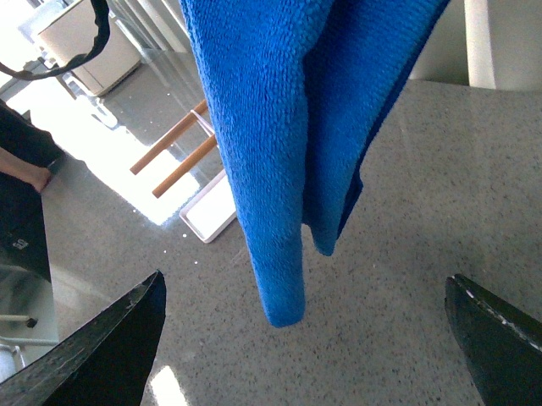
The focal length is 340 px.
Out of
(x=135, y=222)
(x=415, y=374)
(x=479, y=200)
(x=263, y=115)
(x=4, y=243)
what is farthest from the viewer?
(x=4, y=243)

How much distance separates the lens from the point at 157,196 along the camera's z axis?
1.453 ft

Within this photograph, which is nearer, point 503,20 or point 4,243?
point 503,20

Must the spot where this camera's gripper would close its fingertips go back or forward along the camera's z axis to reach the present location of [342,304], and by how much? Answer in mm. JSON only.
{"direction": "forward", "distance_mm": 240}

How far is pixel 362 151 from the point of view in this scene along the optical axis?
0.115 meters

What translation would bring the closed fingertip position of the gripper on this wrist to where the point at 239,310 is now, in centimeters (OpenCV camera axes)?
(-4.5, 9.9, 29.4)

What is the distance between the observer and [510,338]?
0.247ft

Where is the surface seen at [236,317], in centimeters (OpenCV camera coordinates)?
(-4.0, 12.8, 39.1)

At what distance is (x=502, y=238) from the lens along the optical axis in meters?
0.308

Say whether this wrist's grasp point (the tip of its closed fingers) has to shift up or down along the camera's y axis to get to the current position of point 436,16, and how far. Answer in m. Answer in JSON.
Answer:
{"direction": "up", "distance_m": 0.074}

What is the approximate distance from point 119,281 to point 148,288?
1.688 ft

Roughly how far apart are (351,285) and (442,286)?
8.6 centimetres

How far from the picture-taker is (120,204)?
0.722m

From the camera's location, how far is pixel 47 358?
65mm

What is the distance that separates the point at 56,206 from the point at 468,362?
3.355 feet

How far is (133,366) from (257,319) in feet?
1.012

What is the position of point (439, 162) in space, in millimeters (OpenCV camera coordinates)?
(198, -52, 396)

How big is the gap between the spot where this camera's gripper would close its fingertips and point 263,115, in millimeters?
51

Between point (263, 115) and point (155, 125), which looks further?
point (155, 125)

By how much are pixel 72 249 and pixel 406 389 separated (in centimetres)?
67.5

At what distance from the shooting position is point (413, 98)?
487mm

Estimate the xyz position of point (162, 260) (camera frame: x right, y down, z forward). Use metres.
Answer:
(-0.170, 0.083, 0.525)

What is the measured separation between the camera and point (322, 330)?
13.12 inches

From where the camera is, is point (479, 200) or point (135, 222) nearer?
point (479, 200)

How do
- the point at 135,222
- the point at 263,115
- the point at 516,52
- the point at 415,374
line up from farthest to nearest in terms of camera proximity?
the point at 135,222, the point at 516,52, the point at 415,374, the point at 263,115

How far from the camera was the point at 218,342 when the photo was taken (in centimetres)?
38.1

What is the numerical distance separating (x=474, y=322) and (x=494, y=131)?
0.382 meters
